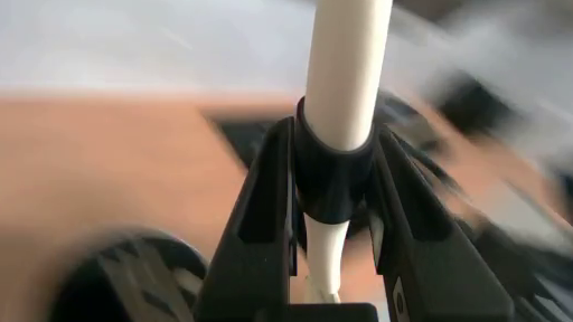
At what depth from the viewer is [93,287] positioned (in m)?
0.30

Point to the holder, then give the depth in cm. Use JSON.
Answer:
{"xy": [135, 278], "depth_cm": 31.7}

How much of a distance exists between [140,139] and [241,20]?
1.157ft

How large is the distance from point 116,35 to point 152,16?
72 millimetres

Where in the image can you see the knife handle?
[353, 35]

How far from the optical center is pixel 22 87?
2.092 feet

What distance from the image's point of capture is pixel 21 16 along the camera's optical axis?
1.804ft

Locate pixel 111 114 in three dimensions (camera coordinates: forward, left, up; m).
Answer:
(0.704, 0.333, 0.089)

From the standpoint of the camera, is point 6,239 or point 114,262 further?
point 6,239

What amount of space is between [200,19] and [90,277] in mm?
581

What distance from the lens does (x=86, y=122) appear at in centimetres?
66.6

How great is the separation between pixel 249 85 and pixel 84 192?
1.737 feet

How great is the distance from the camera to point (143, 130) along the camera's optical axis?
66.4 centimetres

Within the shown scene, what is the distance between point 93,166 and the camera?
2.027ft

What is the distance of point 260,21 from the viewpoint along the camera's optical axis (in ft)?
2.75

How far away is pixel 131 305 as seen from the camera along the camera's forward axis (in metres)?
0.30

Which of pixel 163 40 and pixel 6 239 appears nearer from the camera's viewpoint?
pixel 6 239

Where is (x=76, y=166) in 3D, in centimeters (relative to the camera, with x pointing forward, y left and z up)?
(60.1, 33.8, -0.8)

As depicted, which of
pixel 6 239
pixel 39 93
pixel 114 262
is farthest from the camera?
pixel 39 93
